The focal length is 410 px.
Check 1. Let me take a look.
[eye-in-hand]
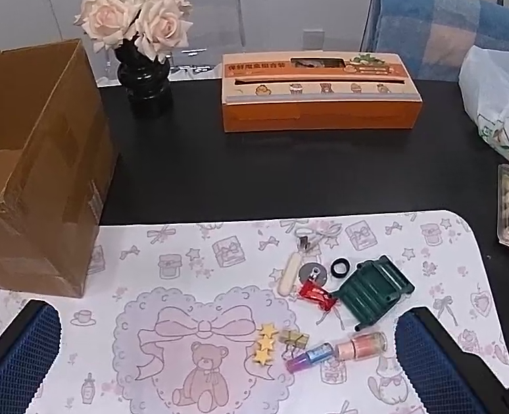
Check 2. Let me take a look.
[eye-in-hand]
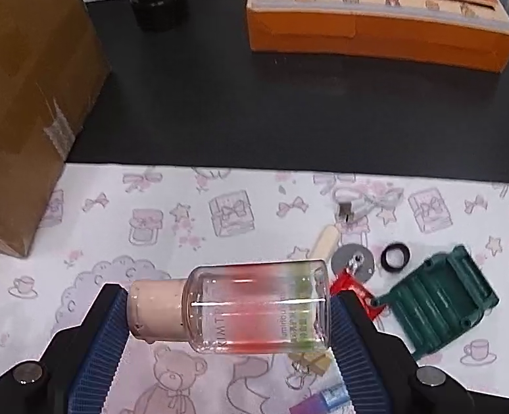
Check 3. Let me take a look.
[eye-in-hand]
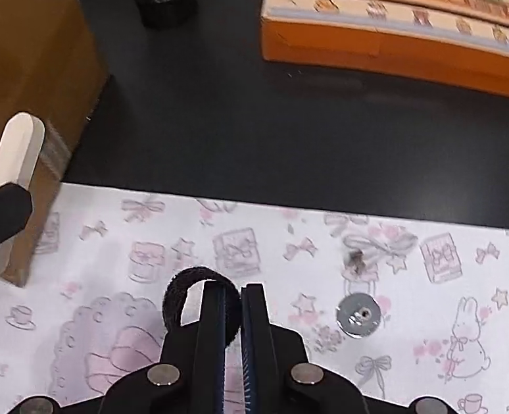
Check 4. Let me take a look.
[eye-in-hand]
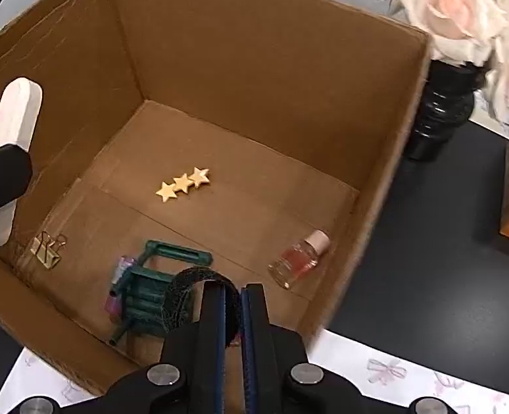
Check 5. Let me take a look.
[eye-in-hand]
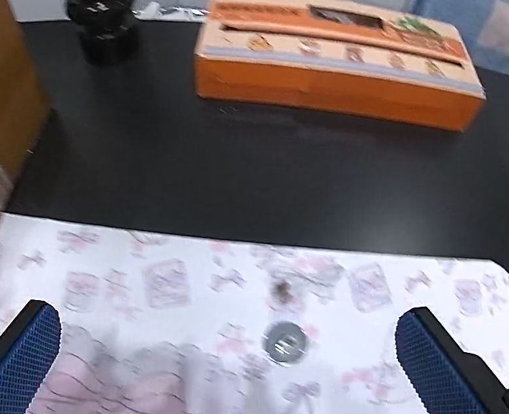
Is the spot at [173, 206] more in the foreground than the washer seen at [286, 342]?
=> no
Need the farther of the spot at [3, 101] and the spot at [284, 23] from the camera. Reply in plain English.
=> Looks like the spot at [284, 23].
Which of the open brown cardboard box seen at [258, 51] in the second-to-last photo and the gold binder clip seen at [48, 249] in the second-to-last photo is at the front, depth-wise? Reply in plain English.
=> The open brown cardboard box is the nearer one.
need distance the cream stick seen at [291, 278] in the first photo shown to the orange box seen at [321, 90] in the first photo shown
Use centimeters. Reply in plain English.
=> Roughly 30.9 centimeters in a straight line.
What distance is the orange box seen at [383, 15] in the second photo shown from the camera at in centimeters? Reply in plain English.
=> Looks like 41.0 centimeters.
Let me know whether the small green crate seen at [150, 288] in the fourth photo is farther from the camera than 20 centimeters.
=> yes
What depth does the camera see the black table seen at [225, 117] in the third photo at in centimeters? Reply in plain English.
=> The depth is 41.5 centimeters.
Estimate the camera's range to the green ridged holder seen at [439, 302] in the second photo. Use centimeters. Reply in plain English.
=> Looks like 29.1 centimeters.
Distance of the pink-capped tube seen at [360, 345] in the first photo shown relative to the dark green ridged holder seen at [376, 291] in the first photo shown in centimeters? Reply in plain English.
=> roughly 6.9 centimeters
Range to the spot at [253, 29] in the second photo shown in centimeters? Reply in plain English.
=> Close to 45.0 centimeters.
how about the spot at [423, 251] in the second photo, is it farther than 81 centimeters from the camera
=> no
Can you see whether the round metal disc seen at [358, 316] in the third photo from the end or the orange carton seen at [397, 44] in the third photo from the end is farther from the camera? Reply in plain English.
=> The more distant is the orange carton.
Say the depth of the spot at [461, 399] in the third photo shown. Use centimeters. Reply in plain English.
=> Somewhere near 29.4 centimeters.
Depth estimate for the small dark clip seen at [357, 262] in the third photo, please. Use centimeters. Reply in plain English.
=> It's roughly 34.9 centimeters from the lens.
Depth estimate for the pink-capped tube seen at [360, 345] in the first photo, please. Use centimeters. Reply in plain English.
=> Depth: 45.9 centimeters.
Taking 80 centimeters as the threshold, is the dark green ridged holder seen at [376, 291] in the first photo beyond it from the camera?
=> no
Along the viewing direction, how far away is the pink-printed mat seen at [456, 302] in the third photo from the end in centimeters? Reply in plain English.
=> 32.9 centimeters from the camera.
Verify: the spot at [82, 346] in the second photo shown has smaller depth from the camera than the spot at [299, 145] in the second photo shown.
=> yes
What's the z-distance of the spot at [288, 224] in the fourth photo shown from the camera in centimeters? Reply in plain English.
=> Around 41.0 centimeters.
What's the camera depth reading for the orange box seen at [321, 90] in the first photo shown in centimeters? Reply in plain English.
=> 63.7 centimeters, roughly.
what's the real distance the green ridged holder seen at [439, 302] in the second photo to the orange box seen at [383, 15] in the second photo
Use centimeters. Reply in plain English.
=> Approximately 31.5 centimeters.
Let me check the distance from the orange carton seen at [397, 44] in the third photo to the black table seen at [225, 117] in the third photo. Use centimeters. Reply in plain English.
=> Somewhere around 20.0 centimeters.
